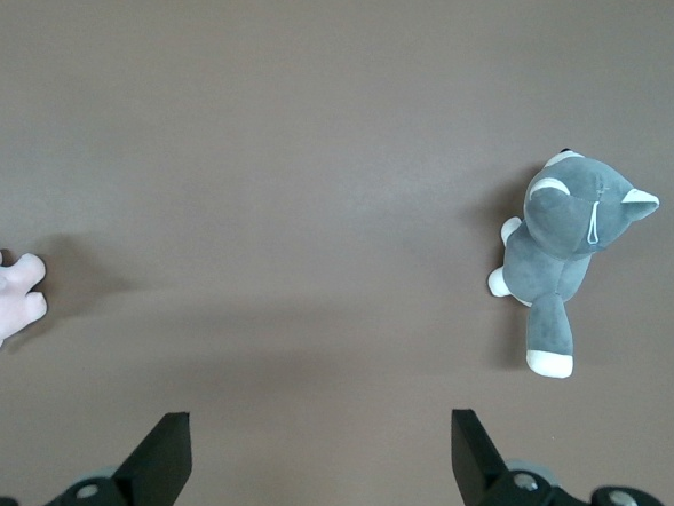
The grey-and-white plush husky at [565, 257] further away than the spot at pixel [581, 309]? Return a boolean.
false
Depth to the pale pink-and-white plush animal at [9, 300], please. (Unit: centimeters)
58.2 centimeters
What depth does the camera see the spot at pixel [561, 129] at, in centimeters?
60.9 centimeters
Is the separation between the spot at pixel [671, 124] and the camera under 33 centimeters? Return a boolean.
false
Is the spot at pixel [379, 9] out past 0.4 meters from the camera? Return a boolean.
true
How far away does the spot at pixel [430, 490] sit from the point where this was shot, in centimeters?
63.7 centimeters
